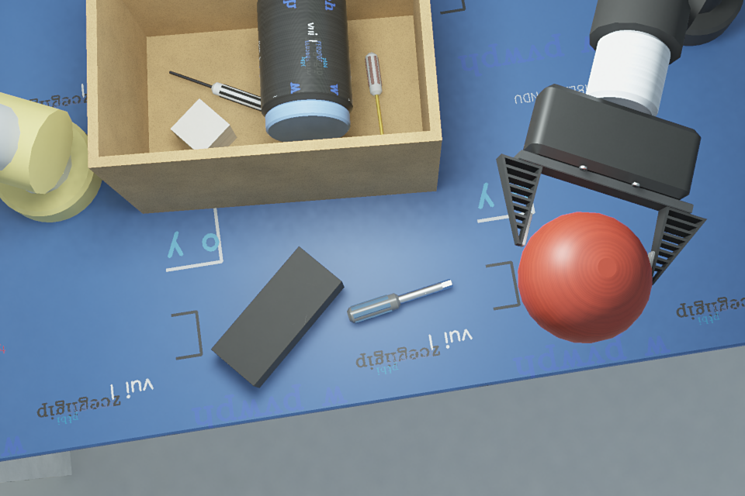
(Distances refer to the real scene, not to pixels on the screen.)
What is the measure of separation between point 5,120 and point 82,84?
204 mm

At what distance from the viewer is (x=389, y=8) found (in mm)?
989

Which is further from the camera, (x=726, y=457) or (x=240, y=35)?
(x=726, y=457)

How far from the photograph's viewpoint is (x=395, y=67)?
0.997 m

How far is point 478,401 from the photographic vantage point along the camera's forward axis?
5.902 feet

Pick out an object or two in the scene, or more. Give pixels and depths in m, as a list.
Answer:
- screwdriver [229, 93]: 0.985 m

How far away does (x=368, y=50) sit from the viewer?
1002 millimetres

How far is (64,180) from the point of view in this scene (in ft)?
3.128

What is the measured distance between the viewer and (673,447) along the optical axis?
1.769m

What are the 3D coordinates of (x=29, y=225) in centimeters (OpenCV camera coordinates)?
(-35.0, -2.3, 98.2)

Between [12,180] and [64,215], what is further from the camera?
[64,215]

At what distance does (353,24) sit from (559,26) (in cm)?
21.6

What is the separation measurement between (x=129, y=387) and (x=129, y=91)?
0.290m

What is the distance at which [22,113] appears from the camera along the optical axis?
0.846 m

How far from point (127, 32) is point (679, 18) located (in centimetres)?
55.8

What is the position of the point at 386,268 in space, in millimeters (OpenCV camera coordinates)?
(14, 21, 959)

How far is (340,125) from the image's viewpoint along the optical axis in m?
0.868

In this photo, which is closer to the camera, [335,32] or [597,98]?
[597,98]
